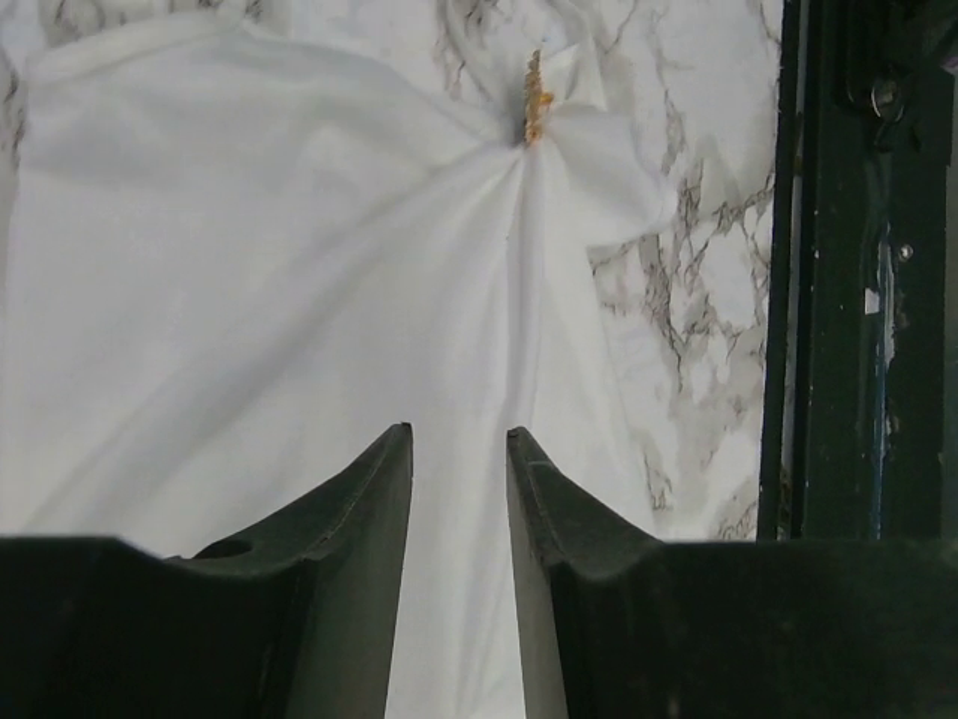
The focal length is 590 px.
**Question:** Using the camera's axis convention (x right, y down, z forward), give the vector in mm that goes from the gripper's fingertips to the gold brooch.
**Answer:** 30, -135, 107

